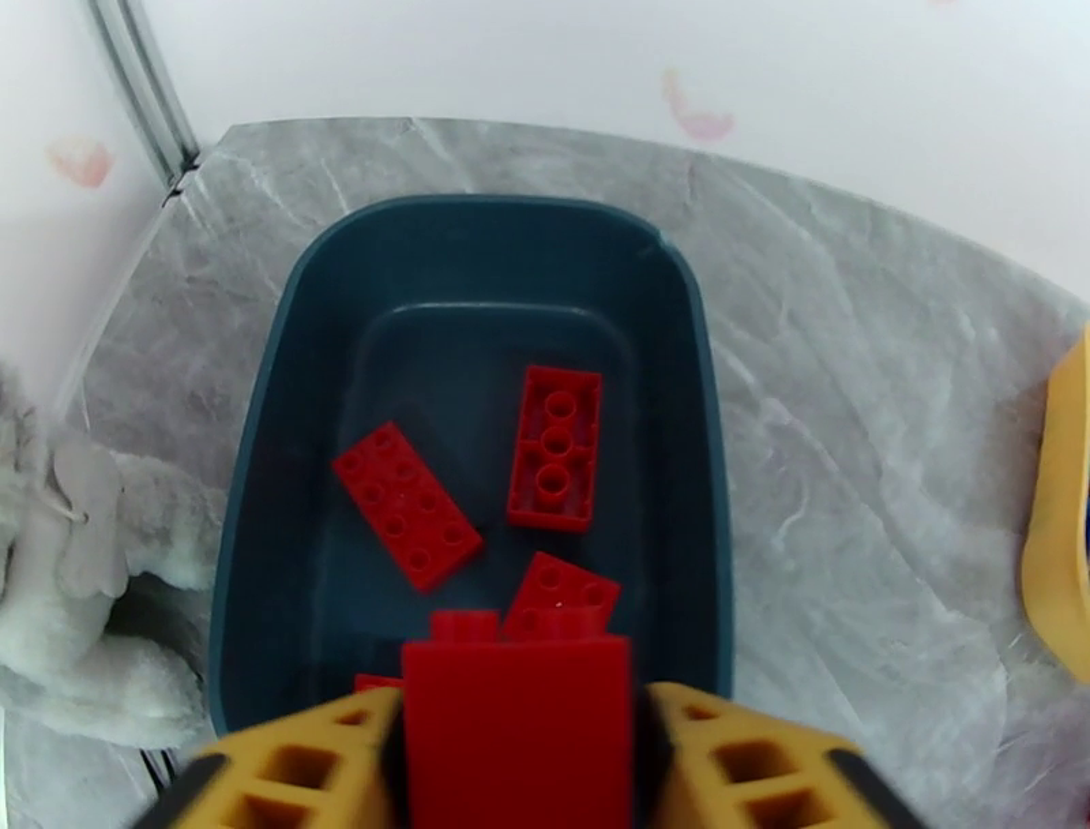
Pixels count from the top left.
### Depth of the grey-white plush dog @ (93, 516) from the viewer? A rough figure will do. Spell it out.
Fifteen centimetres.

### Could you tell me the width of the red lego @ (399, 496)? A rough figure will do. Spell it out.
Three centimetres.

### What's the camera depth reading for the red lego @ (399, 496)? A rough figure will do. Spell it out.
Twenty-two centimetres.

